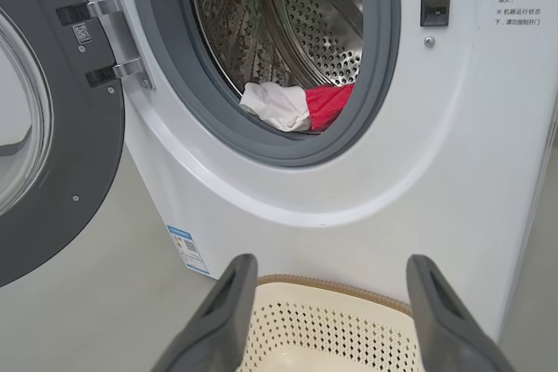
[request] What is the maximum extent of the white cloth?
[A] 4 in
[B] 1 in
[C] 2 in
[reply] [A]
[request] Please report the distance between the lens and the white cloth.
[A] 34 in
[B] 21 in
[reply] [B]
